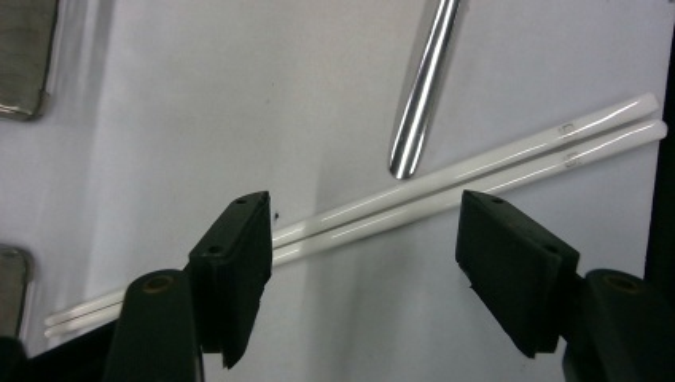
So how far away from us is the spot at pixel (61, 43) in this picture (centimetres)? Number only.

15.2

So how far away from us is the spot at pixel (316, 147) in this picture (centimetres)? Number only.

13.6

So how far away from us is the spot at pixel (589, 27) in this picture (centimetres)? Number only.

12.4

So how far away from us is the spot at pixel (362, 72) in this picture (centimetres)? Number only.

13.5

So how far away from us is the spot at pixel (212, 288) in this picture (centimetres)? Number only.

6.7

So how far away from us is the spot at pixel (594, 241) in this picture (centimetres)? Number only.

12.1

